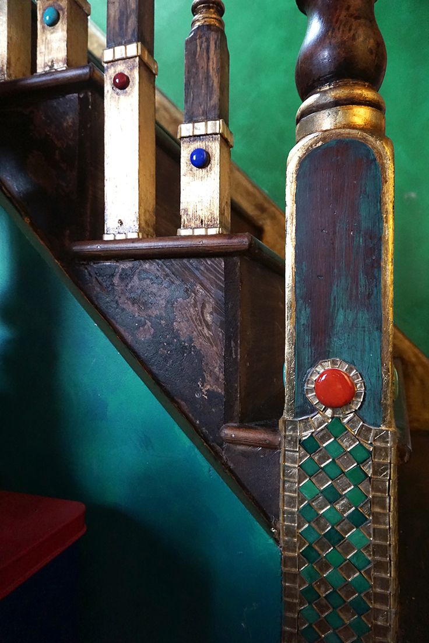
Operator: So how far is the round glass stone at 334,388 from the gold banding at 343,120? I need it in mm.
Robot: Roughly 231 mm in a straight line.
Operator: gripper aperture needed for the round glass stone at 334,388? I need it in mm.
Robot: roughly 35 mm
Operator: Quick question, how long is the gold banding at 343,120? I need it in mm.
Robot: I'd say 77 mm.
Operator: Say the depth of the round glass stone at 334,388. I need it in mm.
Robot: Estimated at 448 mm.
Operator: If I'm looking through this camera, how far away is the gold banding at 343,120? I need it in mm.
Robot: About 453 mm from the camera.
